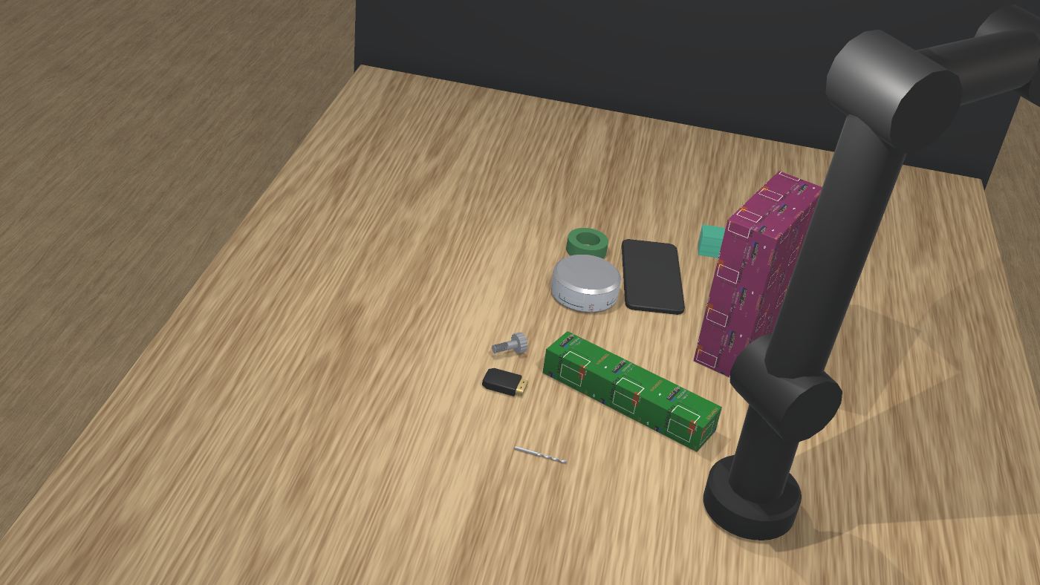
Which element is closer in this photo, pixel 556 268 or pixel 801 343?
pixel 801 343

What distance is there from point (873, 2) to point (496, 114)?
589mm

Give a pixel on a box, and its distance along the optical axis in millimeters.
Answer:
(755, 269), 1316 millimeters

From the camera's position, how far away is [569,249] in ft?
5.176

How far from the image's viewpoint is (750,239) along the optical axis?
1.302 metres

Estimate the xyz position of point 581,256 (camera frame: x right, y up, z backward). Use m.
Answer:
(0.078, 0.046, -1.517)

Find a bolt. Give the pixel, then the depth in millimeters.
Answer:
(515, 344), 1387 millimeters

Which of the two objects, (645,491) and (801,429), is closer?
(801,429)

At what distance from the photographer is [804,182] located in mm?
1393

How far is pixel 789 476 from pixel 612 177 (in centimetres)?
66.0

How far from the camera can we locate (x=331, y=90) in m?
3.529

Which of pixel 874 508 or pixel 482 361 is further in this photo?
pixel 482 361

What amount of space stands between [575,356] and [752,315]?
204 millimetres

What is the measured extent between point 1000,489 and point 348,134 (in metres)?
1.019

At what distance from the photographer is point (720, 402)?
1365mm

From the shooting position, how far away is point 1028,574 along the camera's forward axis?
1.195 metres

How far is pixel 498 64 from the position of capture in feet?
6.347

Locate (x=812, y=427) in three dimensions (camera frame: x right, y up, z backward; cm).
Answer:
(27.4, -12.7, -112.5)

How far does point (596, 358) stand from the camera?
134.6 cm
